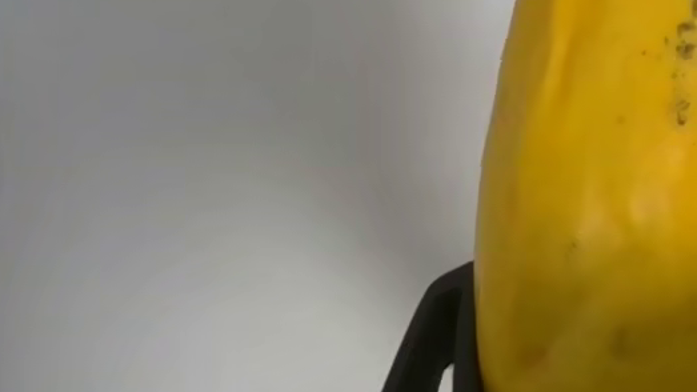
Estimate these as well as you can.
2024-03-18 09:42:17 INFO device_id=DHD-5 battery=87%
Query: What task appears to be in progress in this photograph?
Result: Apparently handling a yellow, fruit-like object
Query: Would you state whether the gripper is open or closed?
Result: This cannot be determined with certainty, as only part of the black gripper is visible.
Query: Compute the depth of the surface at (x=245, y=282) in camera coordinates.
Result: 27.4 cm
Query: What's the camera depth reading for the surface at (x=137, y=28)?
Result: 28.5 cm
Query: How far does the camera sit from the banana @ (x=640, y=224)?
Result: 8.4 cm
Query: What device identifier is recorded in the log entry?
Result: DHD-5
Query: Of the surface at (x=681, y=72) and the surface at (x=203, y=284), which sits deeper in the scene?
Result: The surface at (x=203, y=284)
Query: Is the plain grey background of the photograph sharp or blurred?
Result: Blurred
